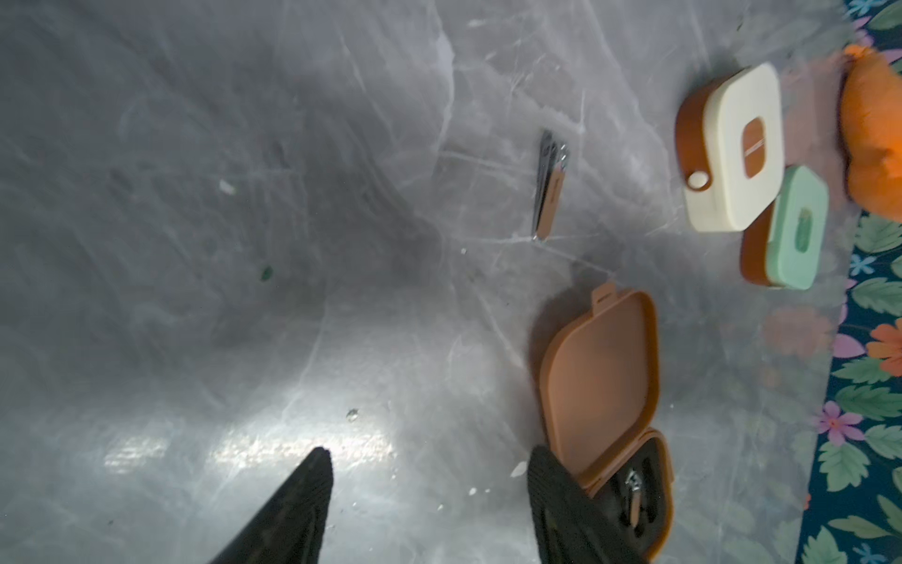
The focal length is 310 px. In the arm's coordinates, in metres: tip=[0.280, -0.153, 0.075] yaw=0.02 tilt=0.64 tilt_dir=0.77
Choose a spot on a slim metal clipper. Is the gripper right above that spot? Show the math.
Slim metal clipper: pixel (548, 191)
Going straight down, the gripper lands at: (373, 390)
Error right in the picture ≈ 0.102 m
Error up in the picture ≈ 0.097 m
Picture right, in the arm's axes = (cos(yaw), sin(yaw)) = (cos(0.02), sin(0.02)) = (1.000, 0.020)
Picture up, in the arm's axes = (-sin(yaw), cos(yaw)) = (-0.020, 1.000)
Move = error right × picture right + error up × picture up = 0.102 × (1.000, 0.020) + 0.097 × (-0.020, 1.000) = (0.100, 0.099) m
Target = tip + move = (0.280, -0.153) + (0.100, 0.099) = (0.380, -0.054) m
Length of the move = √(0.100² + 0.099²) = 0.141 m
Lined up (within 0.02 m)? 0.141 ≥ 0.02, so no
